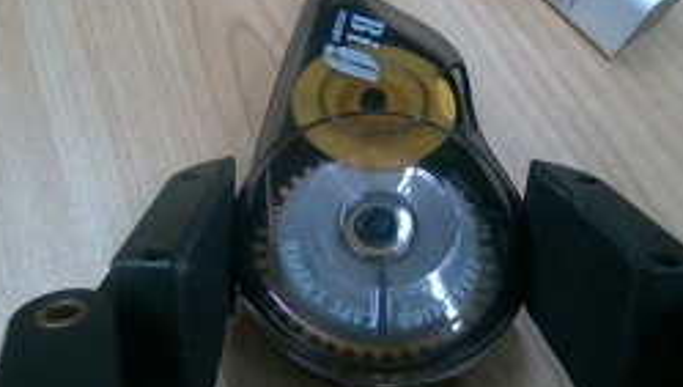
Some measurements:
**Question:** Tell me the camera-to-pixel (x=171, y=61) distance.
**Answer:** 5.3 inches

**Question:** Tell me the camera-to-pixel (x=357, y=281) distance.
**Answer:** 3.3 inches

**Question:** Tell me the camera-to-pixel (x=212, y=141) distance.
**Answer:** 5.0 inches

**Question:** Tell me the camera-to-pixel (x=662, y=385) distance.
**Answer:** 2.9 inches

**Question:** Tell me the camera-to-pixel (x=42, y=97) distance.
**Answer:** 5.1 inches

